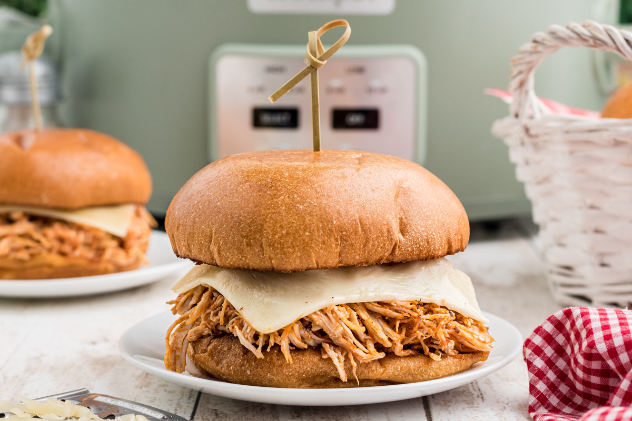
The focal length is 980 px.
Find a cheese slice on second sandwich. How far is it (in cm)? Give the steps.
Position in the image: (335, 288)
Opposite edges: (176, 291), (471, 286)
Size in pixels = sqrt((471 - 176)^2 + (291 - 286)^2) = 295 px
Real size ≈ 12.0 cm
Distance = focal length * real size / size in pixels = 980 * 12.0 / 295 = 39.9 cm
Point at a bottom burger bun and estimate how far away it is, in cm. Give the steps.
Position in the image: (316, 368)
Opposite edges: (187, 355), (483, 360)
Size in pixels = sqrt((483 - 187)^2 + (360 - 355)^2) = 296 px
Real size ≈ 11.7 cm
Distance = focal length * real size / size in pixels = 980 * 11.7 / 296 = 38.7 cm
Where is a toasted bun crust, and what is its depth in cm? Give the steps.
Position in the image: (314, 212)
Opposite edges: (167, 212), (463, 210)
Size in pixels = sqrt((463 - 167)^2 + (212 - 210)^2) = 296 px
Real size ≈ 11.8 cm
Distance = focal length * real size / size in pixels = 980 * 11.8 / 296 = 39.1 cm
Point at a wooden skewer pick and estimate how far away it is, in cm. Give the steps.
Position in the image: (313, 72)
Opposite edges: (315, 151), (327, 22)
Size in pixels = sqrt((327 - 315)^2 + (151 - 22)^2) = 130 px
Real size ≈ 5.6 cm
Distance = focal length * real size / size in pixels = 980 * 5.6 / 130 = 42.2 cm
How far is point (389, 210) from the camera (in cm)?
39.1
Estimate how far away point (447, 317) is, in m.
0.398
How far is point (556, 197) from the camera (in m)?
0.529
